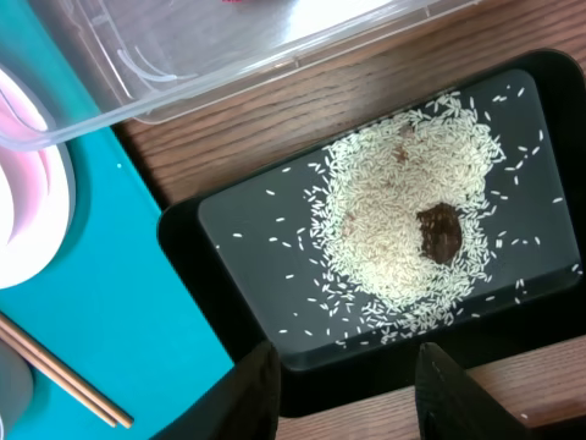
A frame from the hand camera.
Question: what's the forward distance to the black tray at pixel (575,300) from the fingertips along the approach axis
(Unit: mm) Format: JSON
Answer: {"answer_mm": 168}

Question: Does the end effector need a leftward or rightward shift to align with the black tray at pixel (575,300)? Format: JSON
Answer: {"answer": "right"}

